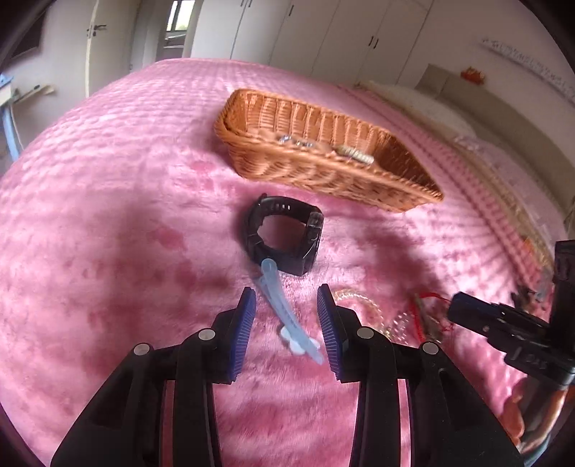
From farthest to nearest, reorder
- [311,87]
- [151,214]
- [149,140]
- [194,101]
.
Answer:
[311,87] > [194,101] > [149,140] > [151,214]

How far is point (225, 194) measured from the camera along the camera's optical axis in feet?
0.665

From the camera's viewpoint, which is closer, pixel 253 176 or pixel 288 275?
pixel 288 275

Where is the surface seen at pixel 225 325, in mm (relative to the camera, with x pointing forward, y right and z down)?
(90, -28, 39)

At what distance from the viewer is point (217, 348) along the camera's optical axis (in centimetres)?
7.4

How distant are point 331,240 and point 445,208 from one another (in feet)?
1.113

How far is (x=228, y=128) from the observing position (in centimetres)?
17.8

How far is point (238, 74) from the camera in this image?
0.626 meters

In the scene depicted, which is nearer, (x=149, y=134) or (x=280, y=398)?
(x=280, y=398)

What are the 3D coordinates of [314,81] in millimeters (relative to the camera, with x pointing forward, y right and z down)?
(976, 144, -846)

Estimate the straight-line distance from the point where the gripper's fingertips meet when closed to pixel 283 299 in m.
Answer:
0.015

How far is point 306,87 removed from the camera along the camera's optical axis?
73.7 cm

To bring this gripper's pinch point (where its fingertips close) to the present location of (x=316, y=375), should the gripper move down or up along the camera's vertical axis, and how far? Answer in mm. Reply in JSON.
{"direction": "down", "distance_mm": 52}

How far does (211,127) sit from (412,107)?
3.827ft

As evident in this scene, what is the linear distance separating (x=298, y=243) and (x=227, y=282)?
2.83 inches

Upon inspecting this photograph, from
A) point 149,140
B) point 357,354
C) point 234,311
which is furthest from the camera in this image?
point 149,140

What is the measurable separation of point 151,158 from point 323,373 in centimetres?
26.5

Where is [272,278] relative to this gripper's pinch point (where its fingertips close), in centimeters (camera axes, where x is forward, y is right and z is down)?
(1.4, -1.0, -0.7)

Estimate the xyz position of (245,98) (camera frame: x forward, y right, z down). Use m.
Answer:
(0.277, -0.062, -0.206)

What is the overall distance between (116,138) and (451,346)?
474 mm

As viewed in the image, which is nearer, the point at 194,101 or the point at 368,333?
the point at 368,333

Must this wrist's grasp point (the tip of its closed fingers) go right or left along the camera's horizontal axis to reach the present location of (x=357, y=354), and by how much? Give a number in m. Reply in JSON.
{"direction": "right", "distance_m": 0.025}

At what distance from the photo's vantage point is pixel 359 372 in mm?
62

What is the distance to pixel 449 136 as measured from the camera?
733mm

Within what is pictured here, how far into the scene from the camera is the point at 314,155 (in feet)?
0.602

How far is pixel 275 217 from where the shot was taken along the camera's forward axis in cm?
20.3

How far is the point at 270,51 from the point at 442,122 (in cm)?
154.5
